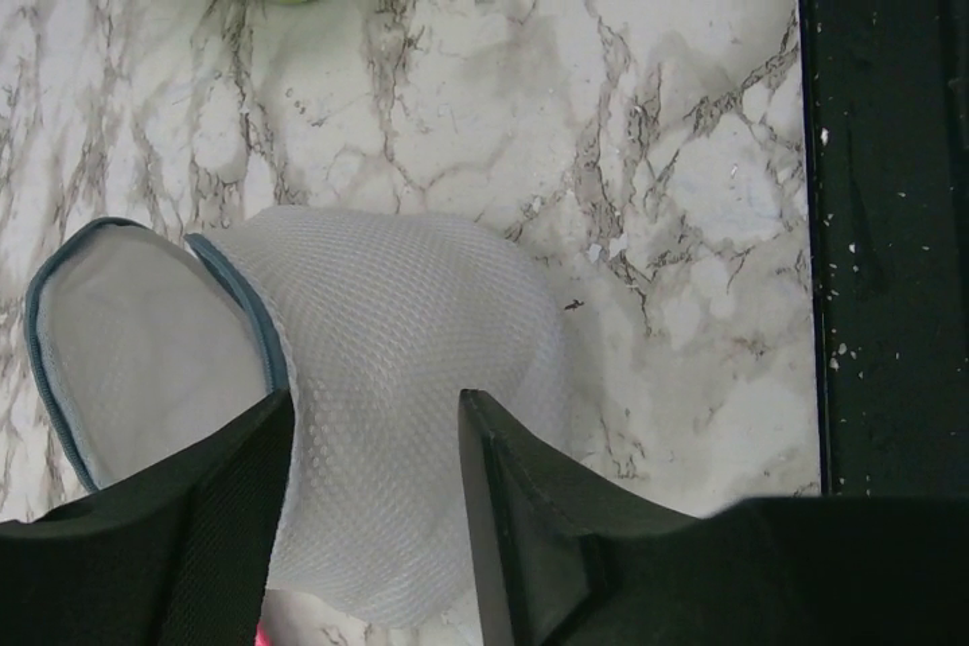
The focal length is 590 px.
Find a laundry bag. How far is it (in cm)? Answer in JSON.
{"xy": [372, 310], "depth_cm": 19.2}
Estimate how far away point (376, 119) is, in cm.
33.7
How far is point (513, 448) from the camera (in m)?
0.101
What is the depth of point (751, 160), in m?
0.245
